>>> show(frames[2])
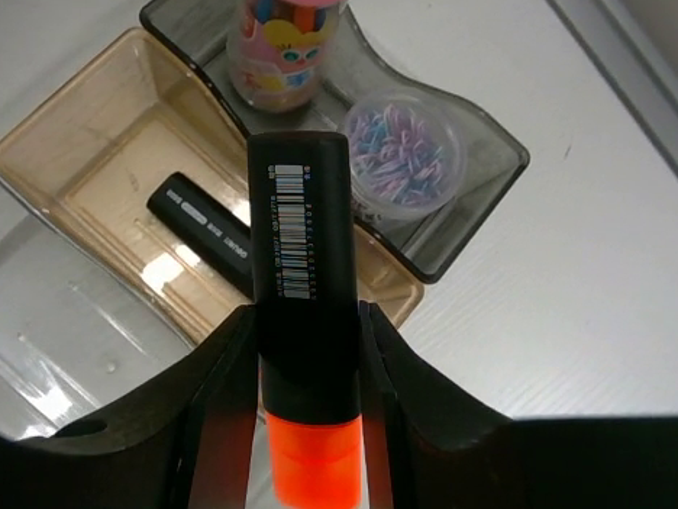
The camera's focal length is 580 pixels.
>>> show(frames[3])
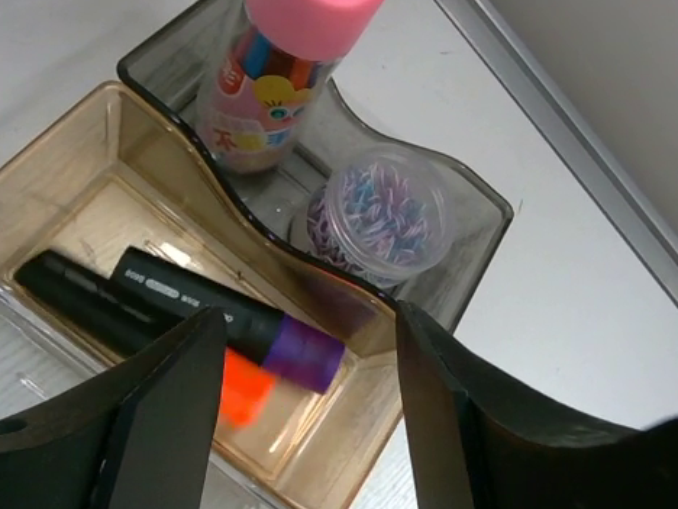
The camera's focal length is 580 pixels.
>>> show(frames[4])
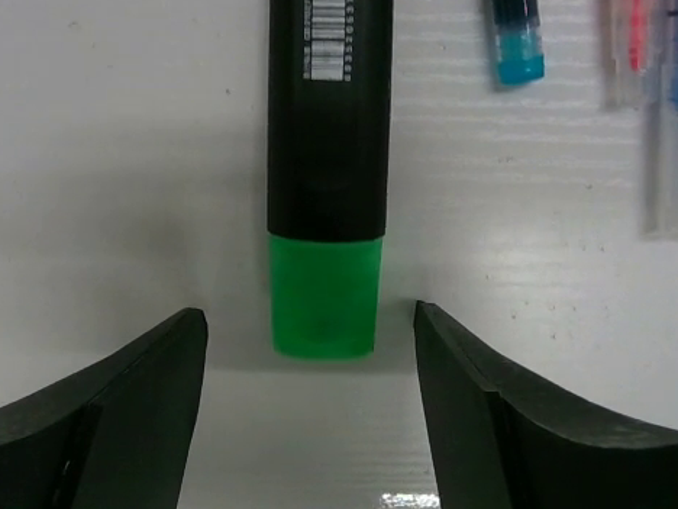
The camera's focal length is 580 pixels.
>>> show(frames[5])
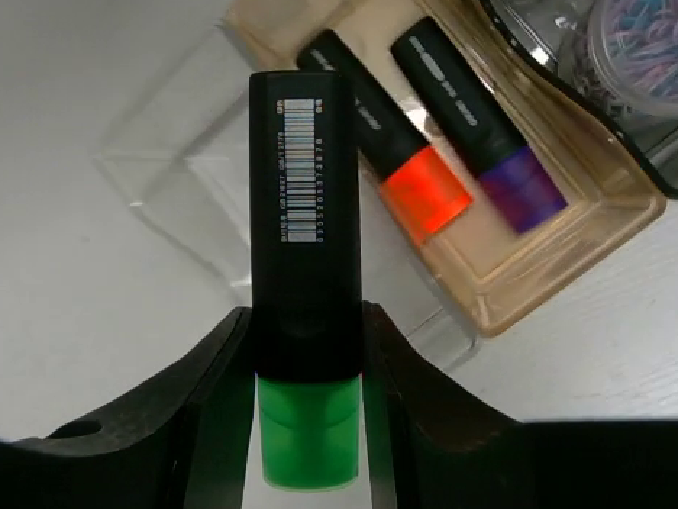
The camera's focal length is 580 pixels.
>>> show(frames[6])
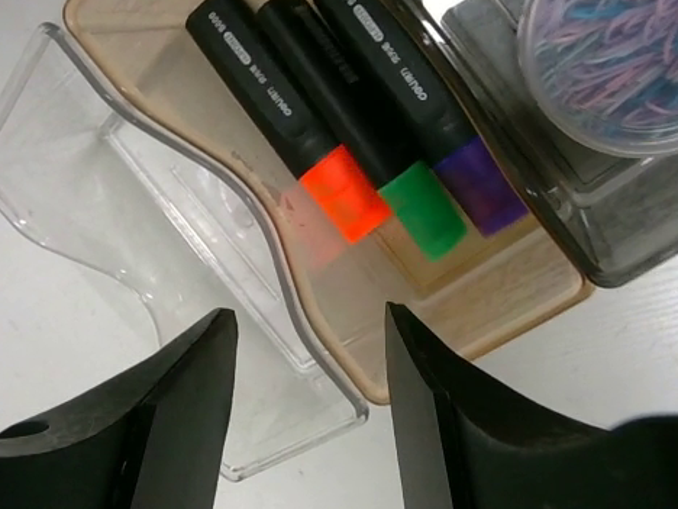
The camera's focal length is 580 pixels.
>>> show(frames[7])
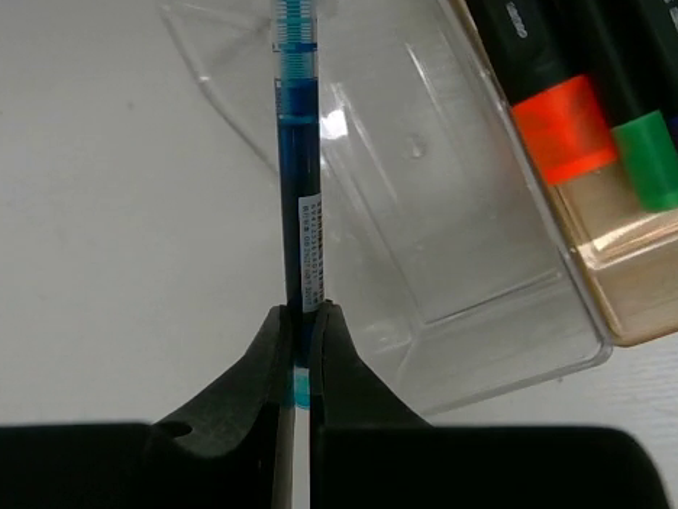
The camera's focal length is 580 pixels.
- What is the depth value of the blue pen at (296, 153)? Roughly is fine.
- 12 cm
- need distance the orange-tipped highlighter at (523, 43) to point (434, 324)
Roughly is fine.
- 12 cm
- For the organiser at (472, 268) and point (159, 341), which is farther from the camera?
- Point (159, 341)
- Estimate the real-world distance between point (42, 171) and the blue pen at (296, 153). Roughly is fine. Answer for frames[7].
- 21 cm
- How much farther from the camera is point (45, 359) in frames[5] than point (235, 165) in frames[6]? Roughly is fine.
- 13 cm
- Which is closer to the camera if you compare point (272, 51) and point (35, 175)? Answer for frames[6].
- Point (272, 51)
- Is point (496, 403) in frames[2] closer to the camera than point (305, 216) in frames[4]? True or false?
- False
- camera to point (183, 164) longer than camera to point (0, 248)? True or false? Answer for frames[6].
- False
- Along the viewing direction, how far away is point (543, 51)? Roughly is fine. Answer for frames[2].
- 34 cm
